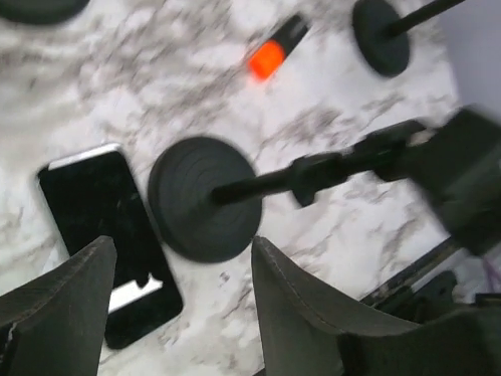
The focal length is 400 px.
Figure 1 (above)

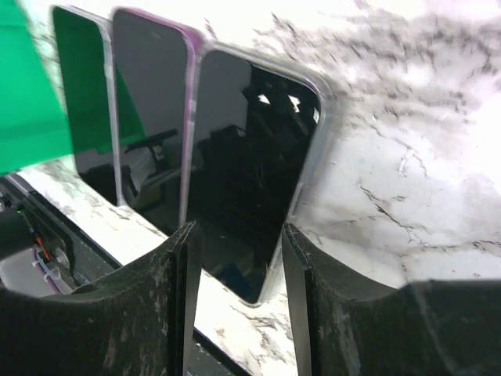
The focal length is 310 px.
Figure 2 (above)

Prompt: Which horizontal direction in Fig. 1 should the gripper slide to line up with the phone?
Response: Left.

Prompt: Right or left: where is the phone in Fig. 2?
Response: Left.

